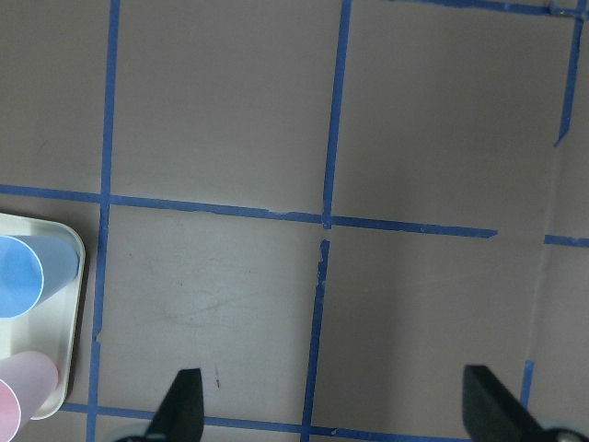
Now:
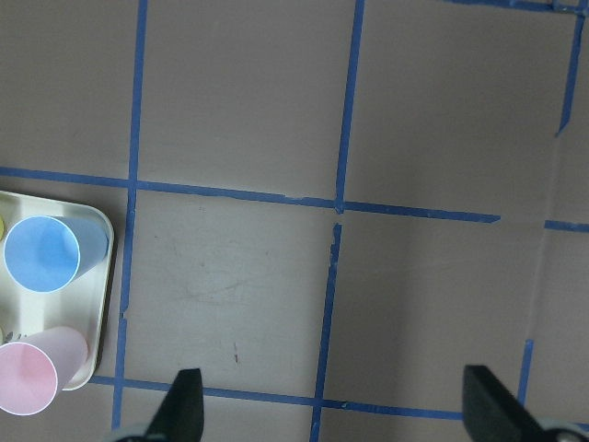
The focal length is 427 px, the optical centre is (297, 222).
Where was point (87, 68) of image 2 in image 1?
[56, 75]
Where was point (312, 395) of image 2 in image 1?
[299, 422]
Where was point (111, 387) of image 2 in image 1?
[84, 415]
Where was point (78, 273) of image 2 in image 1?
[44, 296]
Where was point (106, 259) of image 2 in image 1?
[76, 279]
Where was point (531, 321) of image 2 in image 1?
[530, 342]
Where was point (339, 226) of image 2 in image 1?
[326, 242]
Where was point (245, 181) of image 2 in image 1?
[226, 195]
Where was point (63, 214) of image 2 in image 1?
[30, 231]
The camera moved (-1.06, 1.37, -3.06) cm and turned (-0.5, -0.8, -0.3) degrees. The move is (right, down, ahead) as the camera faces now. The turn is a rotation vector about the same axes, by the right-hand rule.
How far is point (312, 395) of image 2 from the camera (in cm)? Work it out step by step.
Match in image 1: (299, 422)
Lens distortion: small
Corrected for the turn = (299, 422) rotated by (0.5, 0.8, 0.3) degrees = (304, 418)
Shift in y = 418 - 395 = 23 px
Pixels from centre = 418 - 222 = 196 px
Depth = (focal length * move down - pixels from centre * move ahead) / shift = (427 * 1.37 - 196 * (-3.06)) / 23 = (584.99 - (-599.76)) / 23 = 1184.75 / 23 = 51.5 cm
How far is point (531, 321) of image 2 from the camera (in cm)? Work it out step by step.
Match in image 1: (530, 342)
Lens distortion: small
Corrected for the turn = (530, 342) rotated by (0.5, 0.8, 0.3) degrees = (537, 340)
Shift in y = 340 - 321 = 19 px
Pixels from centre = 340 - 222 = 118 px
Depth = (focal length * move down - pixels from centre * move ahead) / shift = (427 * 1.37 - 118 * (-3.06)) / 19 = (584.99 - (-361.08)) / 19 = 946.07 / 19 = 49.8 cm
